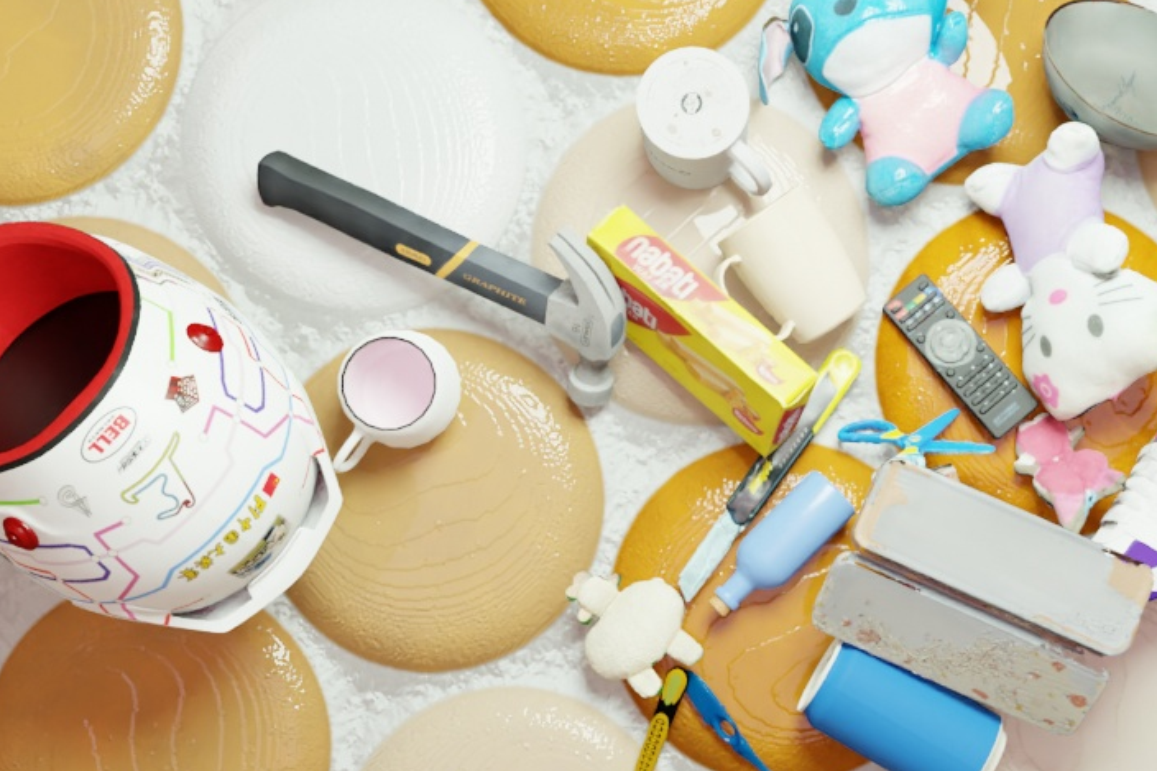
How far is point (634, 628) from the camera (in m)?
1.133
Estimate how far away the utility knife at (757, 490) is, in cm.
117.7
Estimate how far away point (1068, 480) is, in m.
1.149
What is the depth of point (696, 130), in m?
1.111
